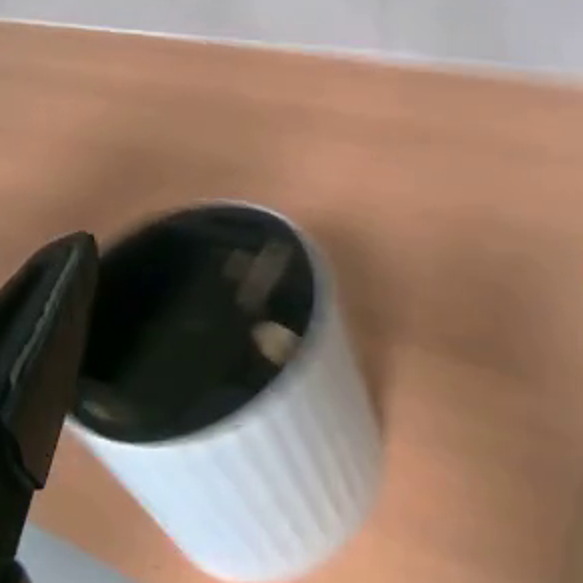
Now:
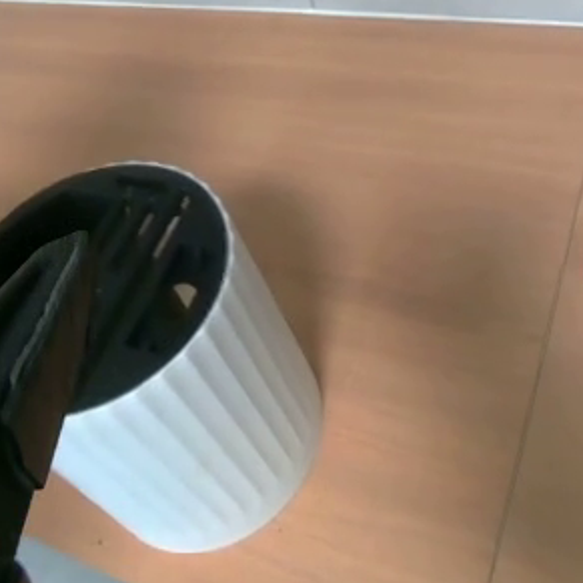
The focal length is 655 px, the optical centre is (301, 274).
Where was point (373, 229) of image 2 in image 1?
[435, 274]
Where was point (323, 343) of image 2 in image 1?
[386, 387]
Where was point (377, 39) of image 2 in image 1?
[445, 86]
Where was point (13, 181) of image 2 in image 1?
[82, 203]
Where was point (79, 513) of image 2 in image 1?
[143, 538]
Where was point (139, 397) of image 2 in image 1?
[230, 434]
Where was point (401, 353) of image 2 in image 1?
[461, 400]
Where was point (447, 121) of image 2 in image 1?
[512, 171]
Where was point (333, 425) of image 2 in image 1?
[391, 468]
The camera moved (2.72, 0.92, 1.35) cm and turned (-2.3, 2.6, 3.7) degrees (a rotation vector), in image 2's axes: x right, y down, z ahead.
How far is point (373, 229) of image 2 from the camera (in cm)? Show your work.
Same point in image 1: (435, 274)
Lens distortion: small
Without the rotation = (435, 274) rotated by (2.3, -2.6, -3.7) degrees = (403, 240)
Shift in x = 403 - 373 = 30 px
Pixels from centre = 403 - 301 = 102 px
Depth = (focal length × move right - pixels from centre × move ahead) / shift = (655 × 2.72 - 102 × 1.35) / 30 = (1781.6 - 137.7) / 30 = 1643.9 / 30 = 54.8 cm
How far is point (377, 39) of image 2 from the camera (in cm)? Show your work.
Same point in image 1: (445, 86)
Lens distortion: small
Without the rotation = (445, 86) rotated by (2.3, -2.6, -3.7) degrees = (402, 51)
Shift in x = 402 - 377 = 25 px
Pixels from centre = 402 - 301 = 101 px
Depth = (focal length × move right - pixels from centre × move ahead) / shift = (655 × 2.72 - 101 × 1.35) / 25 = (1781.6 - 136.35) / 25 = 1645.25 / 25 = 65.8 cm
